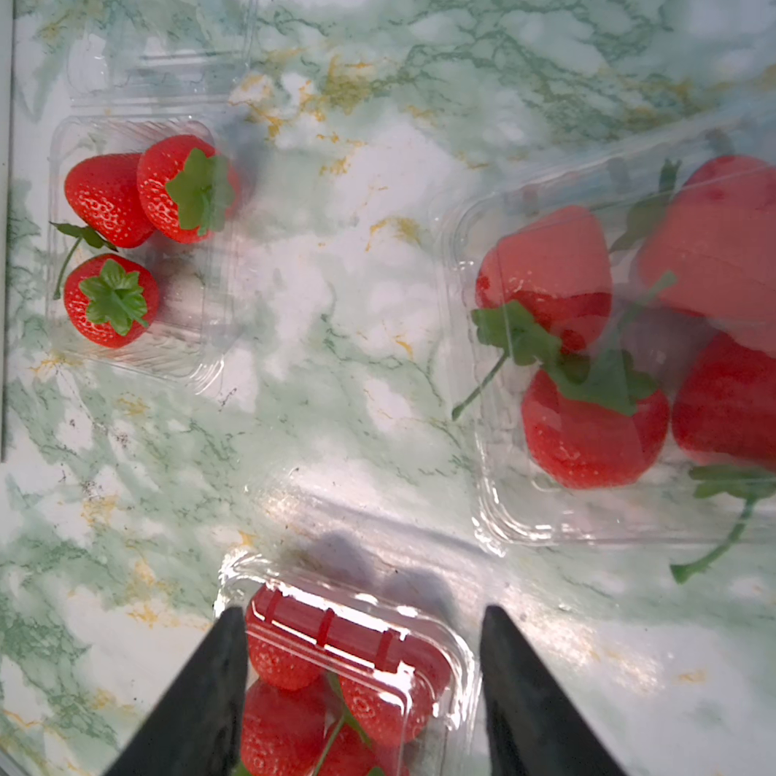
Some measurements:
Query: which closer to fingertip, the strawberry seen at column 111, row 287 or the container seen at column 742, row 242
Result: the container
